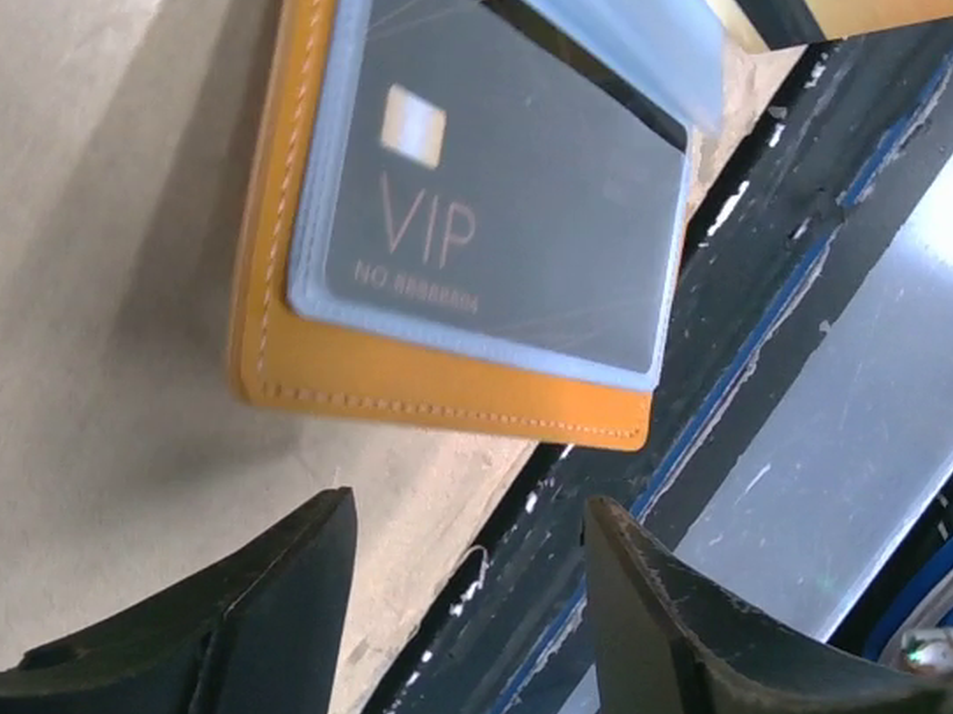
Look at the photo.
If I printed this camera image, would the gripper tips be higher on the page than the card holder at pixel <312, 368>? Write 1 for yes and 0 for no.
0
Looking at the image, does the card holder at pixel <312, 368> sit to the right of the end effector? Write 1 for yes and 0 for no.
0
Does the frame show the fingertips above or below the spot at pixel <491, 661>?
above
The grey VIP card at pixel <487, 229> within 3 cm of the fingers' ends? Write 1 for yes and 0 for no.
0
